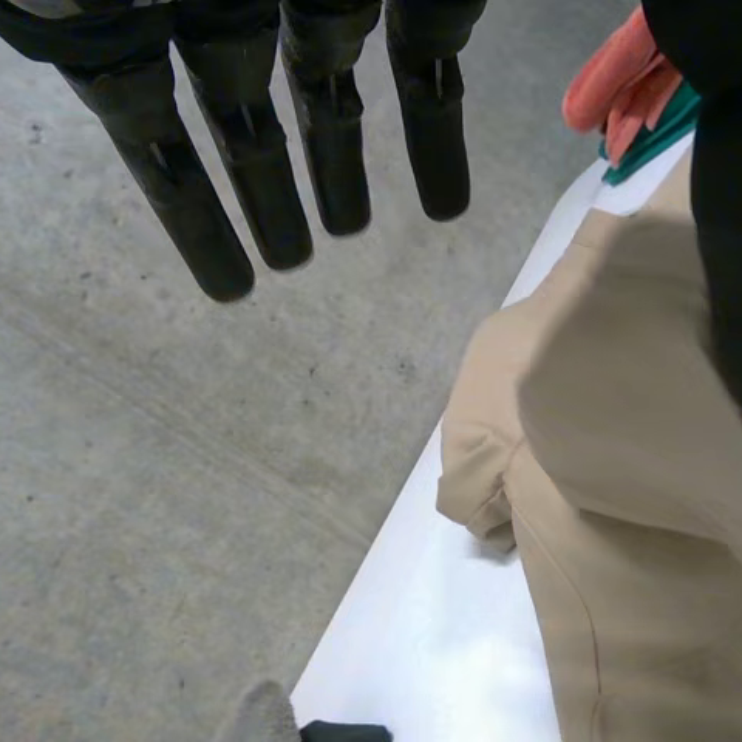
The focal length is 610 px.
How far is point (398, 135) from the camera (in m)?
0.89
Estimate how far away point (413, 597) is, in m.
0.49
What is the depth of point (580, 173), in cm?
103.5
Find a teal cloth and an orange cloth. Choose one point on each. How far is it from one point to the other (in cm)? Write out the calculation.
Teal cloth: pixel (680, 115), depth ~ 60.1 cm
Orange cloth: pixel (625, 85), depth ~ 62.5 cm
Gap in the image plane ~ 6.3 cm
Depth gap = 62.5 - 60.1 = 2.4 cm
Straight-line distance = sqrt(gap in the image plane**2 + depth gap**2) = sqrt(6.3**2 + 2.4**2) = 6.7 cm
